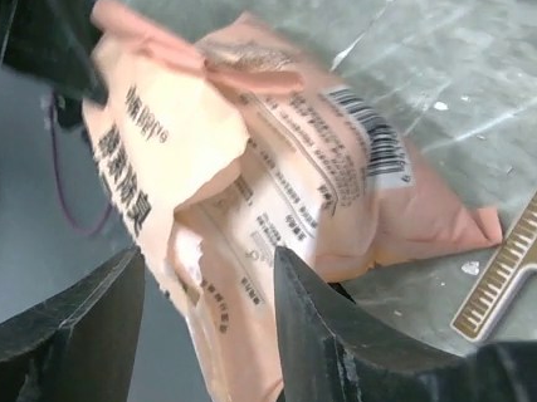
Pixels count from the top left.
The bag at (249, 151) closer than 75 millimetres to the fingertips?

No

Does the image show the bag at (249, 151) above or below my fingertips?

Above

